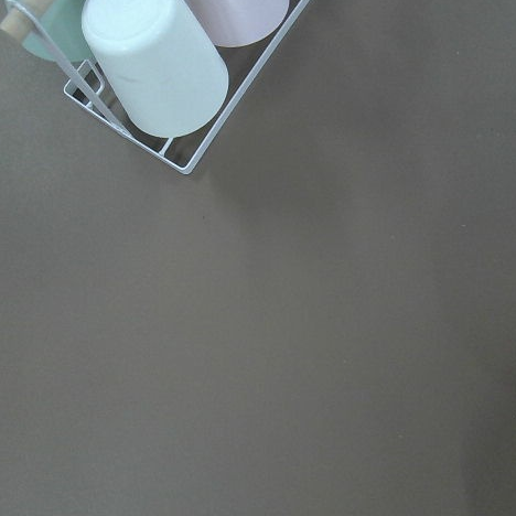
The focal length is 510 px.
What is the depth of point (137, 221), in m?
0.430
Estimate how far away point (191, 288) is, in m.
0.417
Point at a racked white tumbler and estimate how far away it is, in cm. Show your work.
Position in the image: (164, 70)
Edge pixels: (109, 81), (199, 25)
Span in the image = √((199 - 109)² + (81 - 25)²) = 106 px
True span ≈ 6.3 cm
Distance from the camera = focal length · true span / span in the image = 510 · 6.3 / 106 = 30.3 cm
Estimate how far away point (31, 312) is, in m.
0.427
